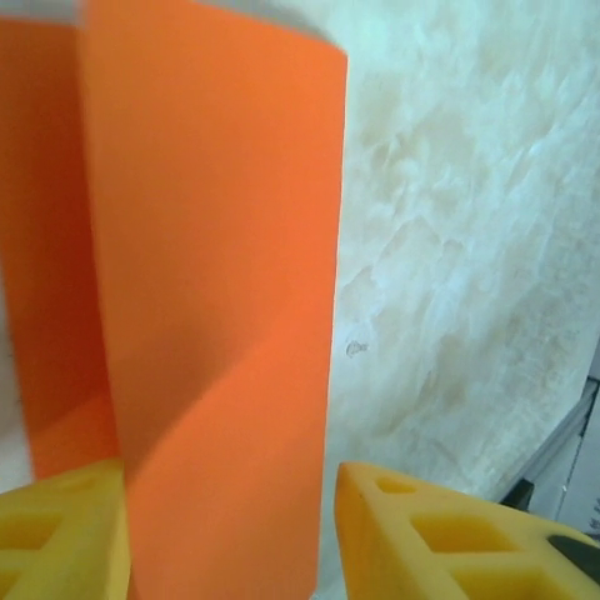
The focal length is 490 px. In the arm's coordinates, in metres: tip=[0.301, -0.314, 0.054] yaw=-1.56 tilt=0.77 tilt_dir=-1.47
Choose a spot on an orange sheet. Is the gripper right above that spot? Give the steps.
Orange sheet: at (24, 61)
Where the gripper would land: (134, 405)
Gap right in the picture ~ -0.015 m
Gap up in the picture ~ 0.073 m
Picture right, in the arm's axes = (cos(yaw), sin(yaw)) = (cos(-1.56), sin(-1.56)) = (0.011, -1.000)
Picture up, in the arm's axes = (-sin(yaw), cos(yaw)) = (1.000, 0.011)
Move = gap right * picture right + gap up * picture up = -0.015 * (0.011, -1.000) + 0.073 * (1.000, 0.011) = (0.073, 0.016) m
Goal = tip + move = (0.301, -0.314) + (0.073, 0.016) = (0.374, -0.298) m
Distance to move = sqrt(0.073**2 + 0.016**2) = 0.075 m
Lined up (within 0.02 m)? 0.075 >= 0.02, so no
